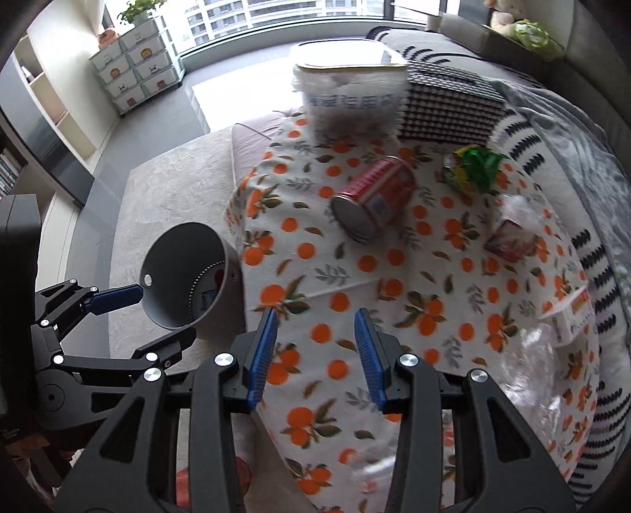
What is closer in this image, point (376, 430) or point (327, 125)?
point (376, 430)

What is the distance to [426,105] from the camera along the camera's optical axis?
283 mm

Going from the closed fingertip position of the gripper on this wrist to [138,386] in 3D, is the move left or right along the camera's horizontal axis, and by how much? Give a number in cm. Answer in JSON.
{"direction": "left", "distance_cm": 6.0}

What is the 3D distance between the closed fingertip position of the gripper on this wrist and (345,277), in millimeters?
137

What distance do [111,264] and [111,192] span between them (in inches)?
21.52

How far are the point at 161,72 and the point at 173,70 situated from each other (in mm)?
106

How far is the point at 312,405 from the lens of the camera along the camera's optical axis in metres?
0.208

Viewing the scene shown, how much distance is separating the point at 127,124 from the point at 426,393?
2371mm

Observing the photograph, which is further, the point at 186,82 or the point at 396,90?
the point at 186,82

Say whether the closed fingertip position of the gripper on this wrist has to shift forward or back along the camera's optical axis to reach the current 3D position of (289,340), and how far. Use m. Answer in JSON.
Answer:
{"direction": "forward", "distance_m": 0.109}

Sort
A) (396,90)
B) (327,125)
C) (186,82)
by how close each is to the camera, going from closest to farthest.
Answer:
1. (396,90)
2. (327,125)
3. (186,82)

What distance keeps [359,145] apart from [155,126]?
64.37 inches

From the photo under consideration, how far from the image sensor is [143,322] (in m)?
0.658

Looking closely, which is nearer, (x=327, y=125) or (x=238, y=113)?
(x=327, y=125)

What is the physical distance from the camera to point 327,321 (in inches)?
9.59

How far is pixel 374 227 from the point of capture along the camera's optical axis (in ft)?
0.760

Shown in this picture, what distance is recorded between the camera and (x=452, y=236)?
0.271m

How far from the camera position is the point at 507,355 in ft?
0.661

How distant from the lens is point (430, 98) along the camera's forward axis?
0.270 metres

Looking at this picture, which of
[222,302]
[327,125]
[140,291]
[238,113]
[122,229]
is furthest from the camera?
[238,113]

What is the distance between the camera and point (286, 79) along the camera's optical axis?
1.293m

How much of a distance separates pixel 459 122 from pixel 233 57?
2.397 m

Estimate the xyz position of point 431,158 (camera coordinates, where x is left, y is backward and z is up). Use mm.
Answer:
(-182, -328, 150)

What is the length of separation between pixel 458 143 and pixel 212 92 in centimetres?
169.1

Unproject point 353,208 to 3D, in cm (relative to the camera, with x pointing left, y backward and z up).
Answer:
(-3.8, -23.3, 4.4)

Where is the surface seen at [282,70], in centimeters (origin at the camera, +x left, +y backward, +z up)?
(23.8, -137.8, 132.1)

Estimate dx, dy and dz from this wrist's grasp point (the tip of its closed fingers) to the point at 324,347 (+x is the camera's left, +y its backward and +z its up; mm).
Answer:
(-8, -103, -58)
